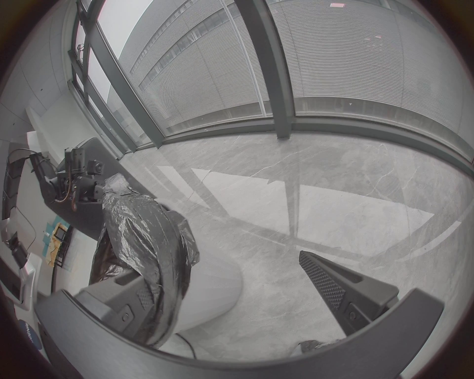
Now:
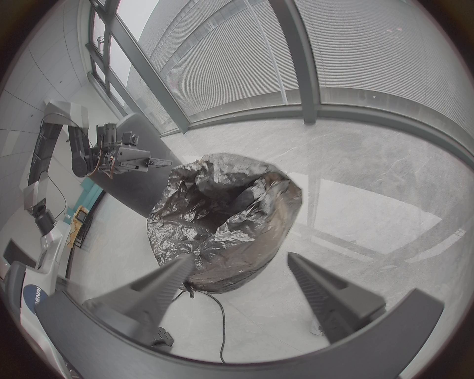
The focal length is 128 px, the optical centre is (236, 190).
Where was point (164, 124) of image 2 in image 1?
[141, 137]
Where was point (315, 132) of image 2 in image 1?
[289, 148]
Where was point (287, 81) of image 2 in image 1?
[259, 92]
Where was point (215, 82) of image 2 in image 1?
[187, 95]
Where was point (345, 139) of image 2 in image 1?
[322, 155]
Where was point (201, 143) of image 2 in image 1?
[173, 160]
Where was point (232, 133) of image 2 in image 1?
[203, 150]
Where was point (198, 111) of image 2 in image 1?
[172, 125]
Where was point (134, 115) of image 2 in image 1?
[87, 141]
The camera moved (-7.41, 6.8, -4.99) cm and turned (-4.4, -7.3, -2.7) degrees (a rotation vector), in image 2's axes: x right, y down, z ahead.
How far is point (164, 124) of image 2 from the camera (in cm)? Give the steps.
Same point in image 1: (141, 137)
Lens distortion: too large to triangulate
Depth by eye ~ 193.8 cm
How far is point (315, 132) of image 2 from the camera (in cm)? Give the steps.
Same point in image 1: (289, 148)
Lens distortion: too large to triangulate
Depth by eye ~ 51.8 cm
